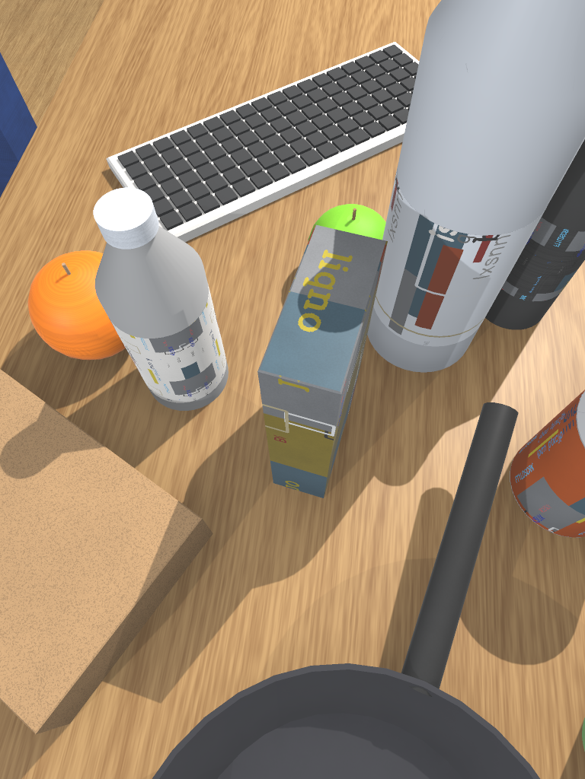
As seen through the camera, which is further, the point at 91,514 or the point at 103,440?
the point at 103,440

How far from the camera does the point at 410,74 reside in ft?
1.871

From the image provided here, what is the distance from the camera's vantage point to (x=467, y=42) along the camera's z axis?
215mm

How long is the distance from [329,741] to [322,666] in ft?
0.188

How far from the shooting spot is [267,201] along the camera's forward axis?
0.501 meters

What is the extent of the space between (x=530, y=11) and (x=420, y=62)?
0.059 meters

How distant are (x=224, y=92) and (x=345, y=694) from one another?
59.0cm

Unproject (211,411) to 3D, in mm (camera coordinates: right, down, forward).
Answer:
(-63, 17, 408)

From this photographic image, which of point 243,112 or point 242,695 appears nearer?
point 242,695

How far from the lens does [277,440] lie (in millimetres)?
299

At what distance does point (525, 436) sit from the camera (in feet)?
1.300

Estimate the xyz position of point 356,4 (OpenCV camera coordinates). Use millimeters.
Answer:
(80, -486, 660)

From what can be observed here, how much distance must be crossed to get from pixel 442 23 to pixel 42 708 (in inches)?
15.19

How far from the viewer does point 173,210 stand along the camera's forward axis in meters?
0.484

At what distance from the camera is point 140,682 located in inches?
12.79

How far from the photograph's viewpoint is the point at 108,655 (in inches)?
12.13

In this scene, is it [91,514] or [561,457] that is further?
[91,514]
